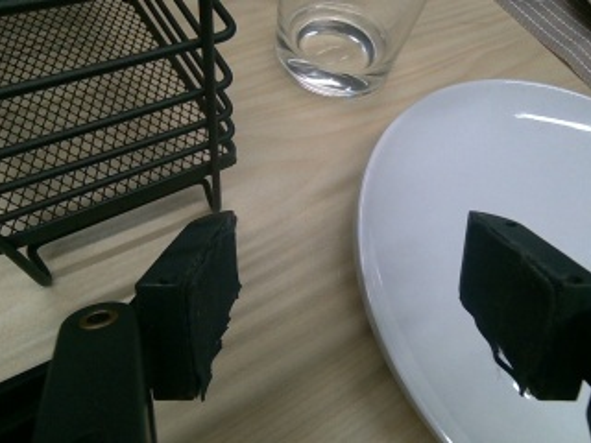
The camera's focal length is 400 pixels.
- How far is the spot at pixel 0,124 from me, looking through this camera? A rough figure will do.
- It's roughly 17 cm from the lens.
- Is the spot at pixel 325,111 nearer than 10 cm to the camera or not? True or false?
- false
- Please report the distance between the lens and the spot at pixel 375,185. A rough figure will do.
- Maybe 15 cm.
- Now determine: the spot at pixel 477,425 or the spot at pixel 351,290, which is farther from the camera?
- The spot at pixel 351,290 is deeper.
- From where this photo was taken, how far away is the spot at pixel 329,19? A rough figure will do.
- The depth is 17 cm.
